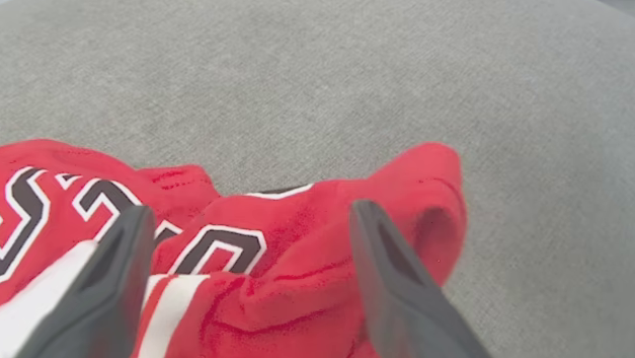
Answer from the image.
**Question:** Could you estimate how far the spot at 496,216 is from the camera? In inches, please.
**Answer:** Approximately 11.0 inches.

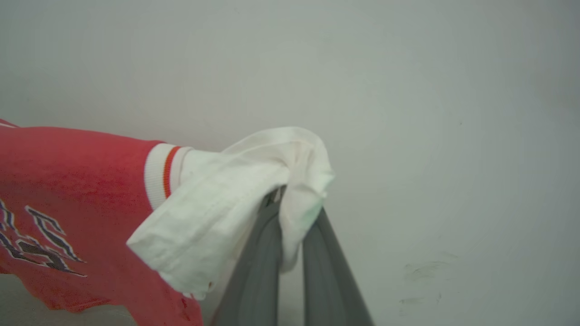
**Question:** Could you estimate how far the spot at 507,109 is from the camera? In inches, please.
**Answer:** Approximately 9.7 inches.

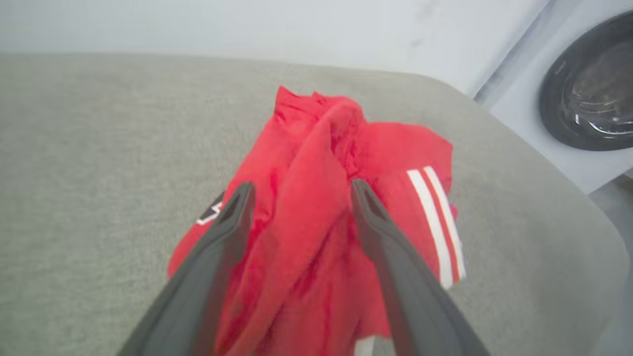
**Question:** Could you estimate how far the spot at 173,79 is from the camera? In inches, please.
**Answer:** Approximately 10.6 inches.

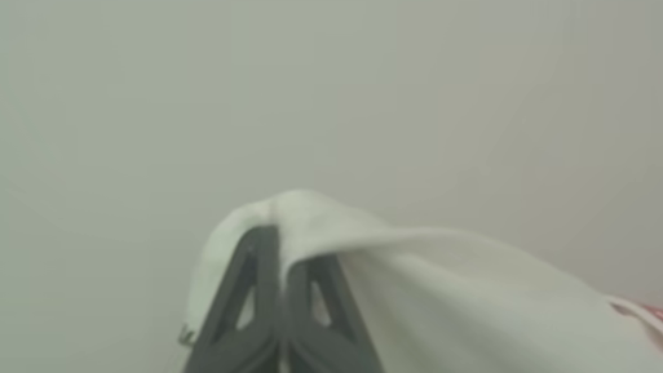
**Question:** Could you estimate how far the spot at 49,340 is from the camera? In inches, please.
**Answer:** Approximately 14.2 inches.

